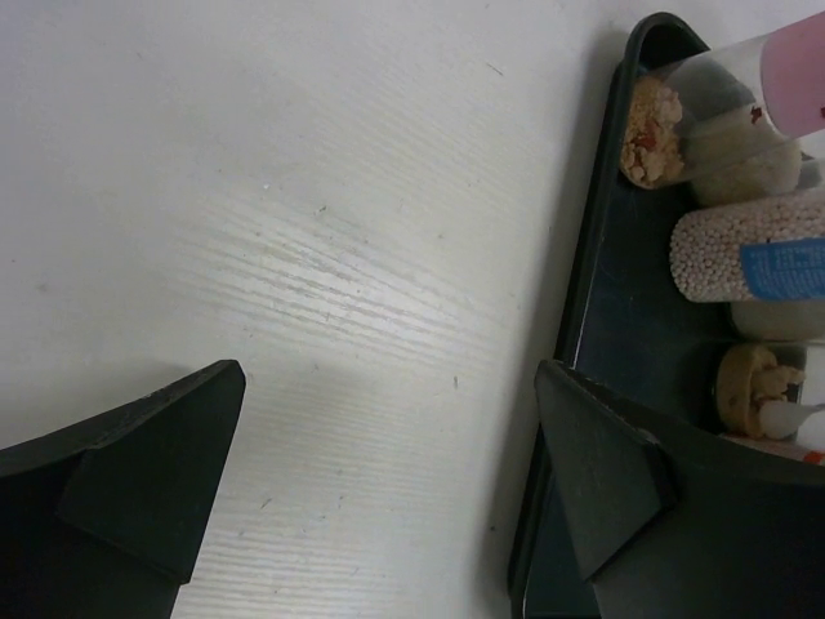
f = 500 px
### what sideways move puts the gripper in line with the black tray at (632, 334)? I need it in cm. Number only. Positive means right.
+13.7

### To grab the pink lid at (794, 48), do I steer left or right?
right

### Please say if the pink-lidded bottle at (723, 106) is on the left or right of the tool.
right

